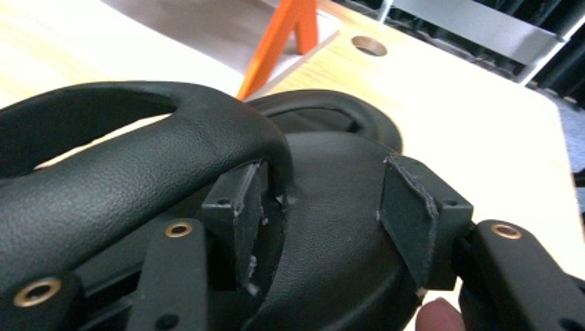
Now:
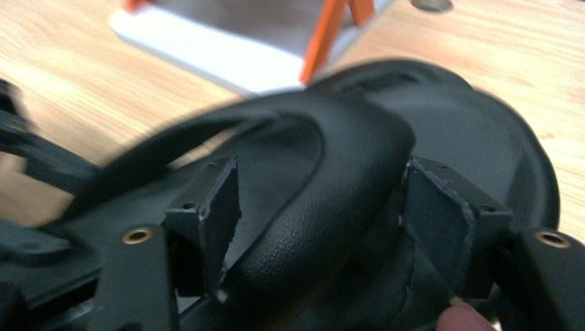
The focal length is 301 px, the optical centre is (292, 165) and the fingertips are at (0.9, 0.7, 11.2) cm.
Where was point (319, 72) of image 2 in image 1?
[257, 92]
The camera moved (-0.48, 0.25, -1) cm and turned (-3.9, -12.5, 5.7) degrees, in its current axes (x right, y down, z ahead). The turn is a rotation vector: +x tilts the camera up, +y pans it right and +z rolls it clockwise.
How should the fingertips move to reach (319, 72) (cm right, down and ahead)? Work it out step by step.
Same point in image 1: (257, 92)
Lens distortion: small
With the camera's turn undone = (257, 92) rotated by (3.9, 12.5, -5.7) degrees = (315, 71)
Shift in x = 315 - 319 = -4 px, too small to triangulate
Depth by eye ≈ 27.3 cm
Right of the camera = (x - centre x) · depth / focal length = (319 - 292) · 27.3 / 301 = 2.4 cm
Down from the camera = (y - centre y) · depth / focal length = (72 - 165) · 27.3 / 301 = -8.4 cm
From the fingertips = (right, down, depth) - fingertips = (2.4, -8.4, 27.3) - (0.9, 0.7, 11.2) = (1.5, -9.1, 16.1) cm
Between the fingers? no
